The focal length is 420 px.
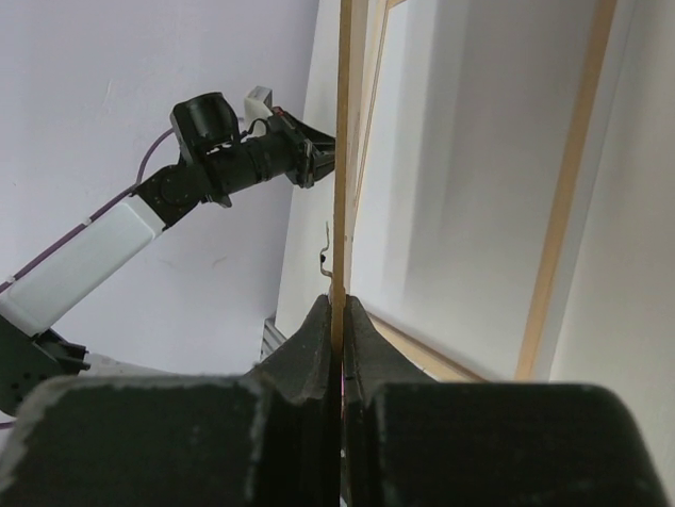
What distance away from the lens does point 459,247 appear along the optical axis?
42.5 cm

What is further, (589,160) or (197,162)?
(197,162)

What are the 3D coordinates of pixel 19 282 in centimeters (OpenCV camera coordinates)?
(-32.7, 3.0, 43.0)

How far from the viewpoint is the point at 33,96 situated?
0.63 metres

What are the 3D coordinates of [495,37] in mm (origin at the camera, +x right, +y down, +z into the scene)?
(154, -211, 404)

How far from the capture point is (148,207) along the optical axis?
0.47 m

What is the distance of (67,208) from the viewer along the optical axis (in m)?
0.68

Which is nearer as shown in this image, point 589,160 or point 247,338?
point 589,160

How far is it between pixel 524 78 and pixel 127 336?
750 millimetres

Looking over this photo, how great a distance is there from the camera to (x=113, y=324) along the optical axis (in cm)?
75.5

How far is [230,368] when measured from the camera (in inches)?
34.59

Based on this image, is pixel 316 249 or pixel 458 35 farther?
pixel 316 249

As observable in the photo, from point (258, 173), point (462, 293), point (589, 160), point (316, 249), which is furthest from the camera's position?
point (316, 249)

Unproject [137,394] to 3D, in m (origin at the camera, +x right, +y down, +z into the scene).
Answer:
(-0.016, 0.011, 0.034)

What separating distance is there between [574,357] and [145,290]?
69.8 cm

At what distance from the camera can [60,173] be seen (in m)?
0.67

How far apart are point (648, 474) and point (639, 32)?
0.37 meters

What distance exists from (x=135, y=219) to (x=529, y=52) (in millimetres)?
434

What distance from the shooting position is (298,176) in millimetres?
553

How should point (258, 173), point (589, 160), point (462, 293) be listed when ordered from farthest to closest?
point (258, 173)
point (462, 293)
point (589, 160)

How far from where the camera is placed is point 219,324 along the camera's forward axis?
0.85 m

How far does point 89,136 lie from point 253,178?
1.135 ft

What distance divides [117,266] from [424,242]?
1.137ft
